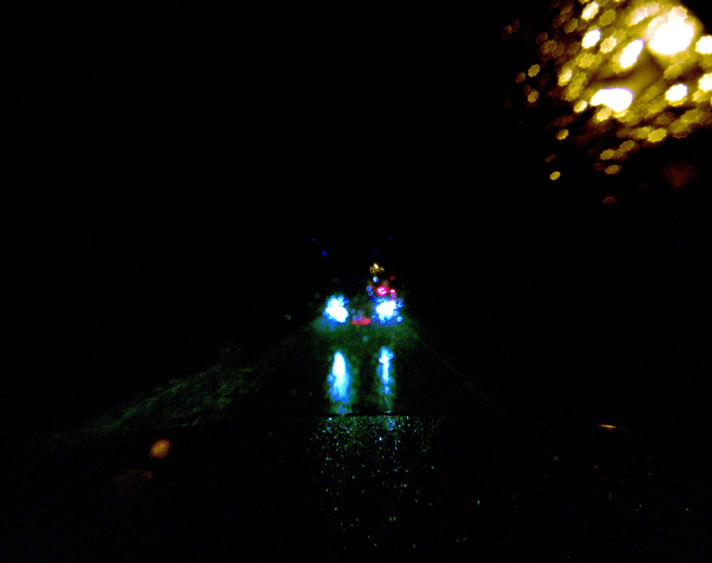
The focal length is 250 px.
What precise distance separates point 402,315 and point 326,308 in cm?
628

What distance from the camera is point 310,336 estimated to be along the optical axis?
8623 mm

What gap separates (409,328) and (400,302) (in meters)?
13.1

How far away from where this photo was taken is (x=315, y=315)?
13890 millimetres

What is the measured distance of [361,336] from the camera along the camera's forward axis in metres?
7.79

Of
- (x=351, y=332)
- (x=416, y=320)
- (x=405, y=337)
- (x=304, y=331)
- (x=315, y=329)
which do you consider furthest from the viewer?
(x=416, y=320)

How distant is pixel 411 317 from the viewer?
12463 mm

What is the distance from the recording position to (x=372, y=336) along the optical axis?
8.01 m

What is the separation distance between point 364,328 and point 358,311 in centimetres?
56

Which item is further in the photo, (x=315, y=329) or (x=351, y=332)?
(x=315, y=329)

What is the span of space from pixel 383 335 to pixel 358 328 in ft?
3.35

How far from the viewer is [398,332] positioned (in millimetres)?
8669

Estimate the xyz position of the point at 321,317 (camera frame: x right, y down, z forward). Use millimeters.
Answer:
(-1769, 1841, 12897)

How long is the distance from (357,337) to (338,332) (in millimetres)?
613

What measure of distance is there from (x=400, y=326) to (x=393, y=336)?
1.83 m

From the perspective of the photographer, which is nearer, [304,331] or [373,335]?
[373,335]

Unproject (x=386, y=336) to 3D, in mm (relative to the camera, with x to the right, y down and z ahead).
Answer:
(974, 1775, 8127)

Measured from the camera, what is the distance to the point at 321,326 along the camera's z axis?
1068 centimetres

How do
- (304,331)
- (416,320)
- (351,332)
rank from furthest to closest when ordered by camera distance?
1. (416,320)
2. (304,331)
3. (351,332)

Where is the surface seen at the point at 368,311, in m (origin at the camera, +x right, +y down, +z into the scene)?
(0.39, 0.91, 7.59)

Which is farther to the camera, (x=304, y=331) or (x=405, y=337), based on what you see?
(x=304, y=331)

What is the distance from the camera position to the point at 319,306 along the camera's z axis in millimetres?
18835

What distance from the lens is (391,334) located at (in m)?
8.49
